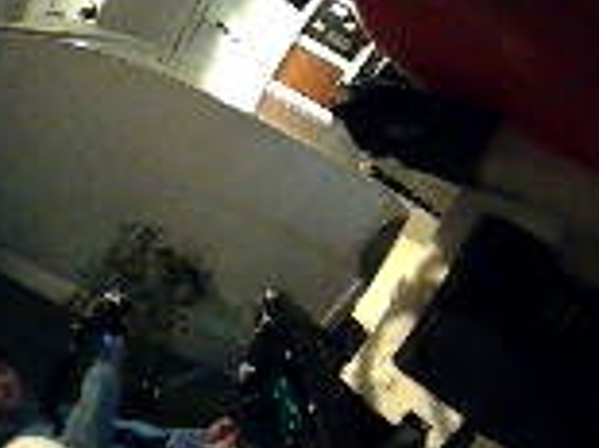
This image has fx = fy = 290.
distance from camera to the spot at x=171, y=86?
1598 millimetres

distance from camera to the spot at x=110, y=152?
1690 millimetres

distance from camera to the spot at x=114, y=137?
1661 millimetres

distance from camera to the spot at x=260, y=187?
1847 millimetres

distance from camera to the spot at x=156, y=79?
1574 millimetres

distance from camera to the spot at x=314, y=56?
4806 millimetres

